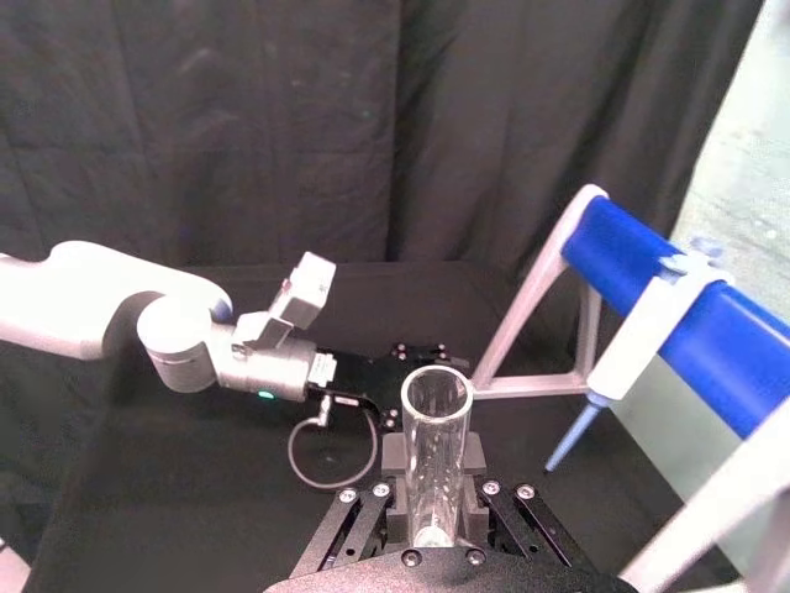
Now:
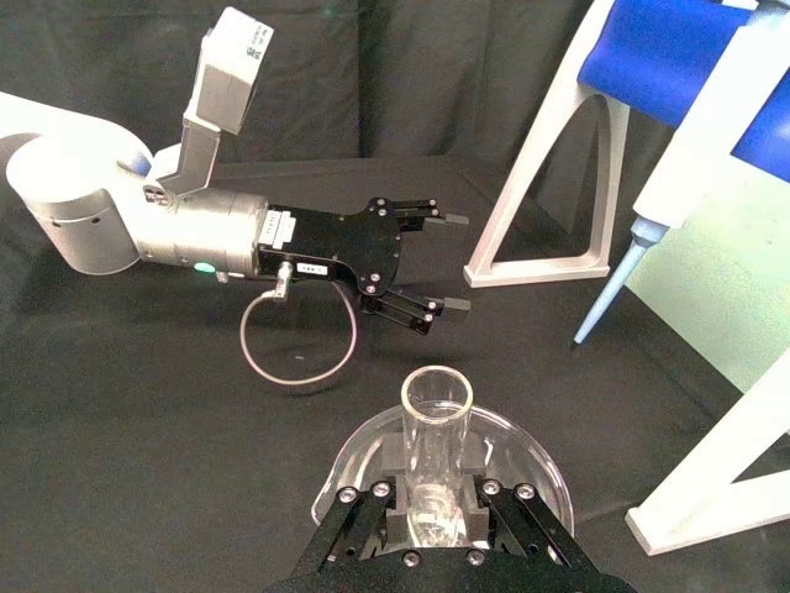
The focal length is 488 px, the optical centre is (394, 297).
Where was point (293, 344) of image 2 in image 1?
[325, 445]
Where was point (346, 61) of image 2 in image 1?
[380, 187]
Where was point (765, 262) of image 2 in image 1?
hidden
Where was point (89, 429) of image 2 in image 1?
[169, 512]
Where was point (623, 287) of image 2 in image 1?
[603, 404]
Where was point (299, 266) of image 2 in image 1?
[336, 398]
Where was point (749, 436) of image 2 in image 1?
[658, 570]
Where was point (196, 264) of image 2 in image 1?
[260, 392]
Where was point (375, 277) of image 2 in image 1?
[394, 412]
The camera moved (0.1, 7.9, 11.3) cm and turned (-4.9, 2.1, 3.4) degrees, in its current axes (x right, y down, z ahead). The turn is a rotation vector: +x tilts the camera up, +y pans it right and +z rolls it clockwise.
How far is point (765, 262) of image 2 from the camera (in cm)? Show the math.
Same point in image 1: hidden, so can't triangulate
Estimated depth ≈ 66.4 cm
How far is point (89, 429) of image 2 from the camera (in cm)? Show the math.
Same point in image 1: (169, 512)
Lens distortion: small
With the camera's turn undone = (169, 512) rotated by (4.9, -2.1, -3.4) degrees = (167, 480)
Disparity in x = 167 - 89 = 78 px
Pixels from centre = 167 - 394 = -227 px
Depth = (focal length · move right - pixels from centre · move ahead) / disparity = (488 · 0.1 - (-227) · 11.3) / 78 = (48.8 - (-2565.1)) / 78 = 2613.9 / 78 = 33.5 cm
